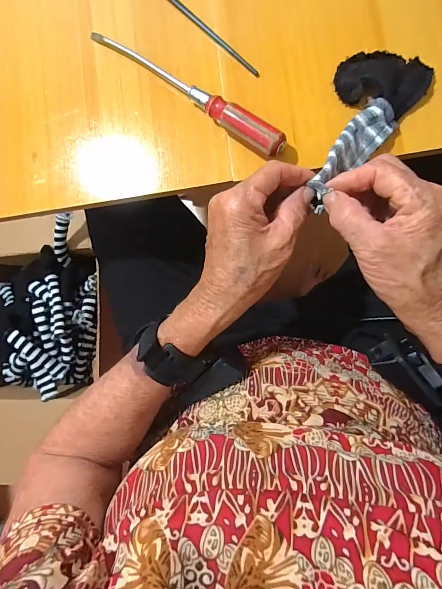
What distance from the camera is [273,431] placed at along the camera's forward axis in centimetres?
26.6

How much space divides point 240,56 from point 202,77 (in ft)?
0.140

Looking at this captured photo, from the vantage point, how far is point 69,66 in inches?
13.52

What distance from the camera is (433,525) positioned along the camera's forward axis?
0.199 metres

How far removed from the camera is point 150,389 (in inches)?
11.25

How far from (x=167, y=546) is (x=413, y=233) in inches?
9.22

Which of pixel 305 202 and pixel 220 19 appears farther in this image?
pixel 220 19

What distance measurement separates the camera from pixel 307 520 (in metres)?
0.209

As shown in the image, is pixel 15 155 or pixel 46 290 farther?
pixel 46 290

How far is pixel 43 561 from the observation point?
21.2 cm

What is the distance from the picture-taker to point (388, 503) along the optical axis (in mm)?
205

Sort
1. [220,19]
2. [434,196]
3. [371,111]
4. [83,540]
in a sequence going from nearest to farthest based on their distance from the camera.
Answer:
[434,196]
[83,540]
[371,111]
[220,19]

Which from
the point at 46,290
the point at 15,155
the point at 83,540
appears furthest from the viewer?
the point at 46,290

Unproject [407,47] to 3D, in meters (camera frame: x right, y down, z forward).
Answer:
(0.174, -0.229, 0.283)

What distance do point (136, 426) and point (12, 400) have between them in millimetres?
554

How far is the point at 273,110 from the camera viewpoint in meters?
0.309

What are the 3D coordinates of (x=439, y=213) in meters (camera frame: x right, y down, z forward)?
(0.140, -0.053, 0.204)

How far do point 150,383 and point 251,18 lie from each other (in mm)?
368

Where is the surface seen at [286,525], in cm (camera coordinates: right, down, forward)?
(3.9, 13.6, 20.7)

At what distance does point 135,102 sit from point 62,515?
0.364 metres

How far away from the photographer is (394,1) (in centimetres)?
28.5

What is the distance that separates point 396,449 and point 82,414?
248mm

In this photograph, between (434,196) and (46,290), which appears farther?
(46,290)
